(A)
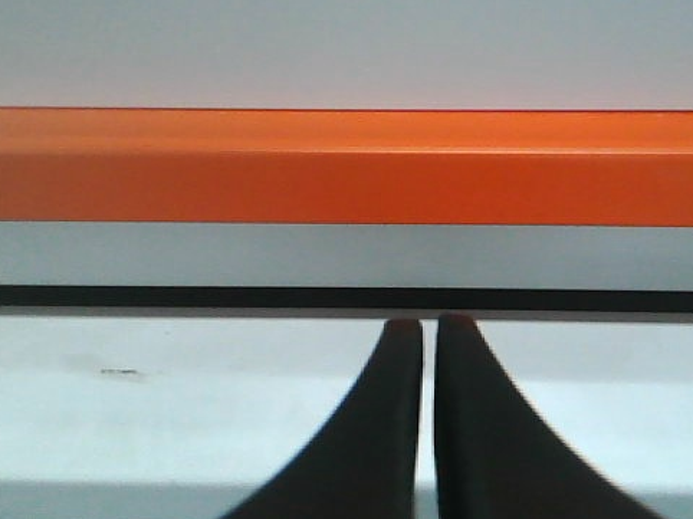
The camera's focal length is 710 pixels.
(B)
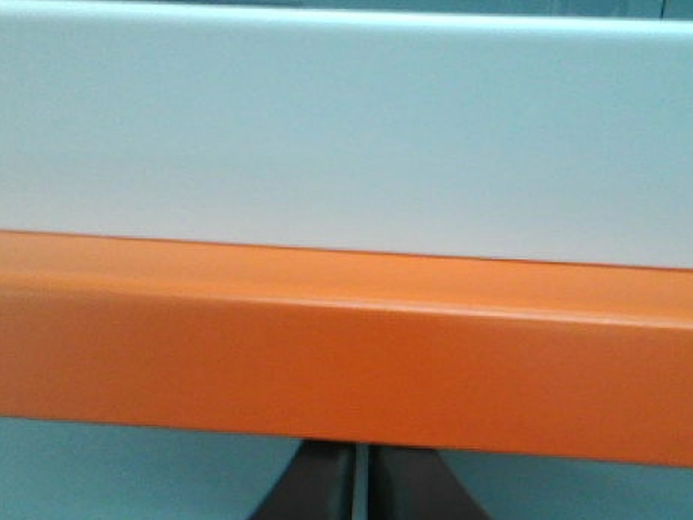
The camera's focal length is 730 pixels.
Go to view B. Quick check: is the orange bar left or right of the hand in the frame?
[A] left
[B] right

B

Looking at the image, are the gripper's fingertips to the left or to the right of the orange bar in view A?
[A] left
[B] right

B

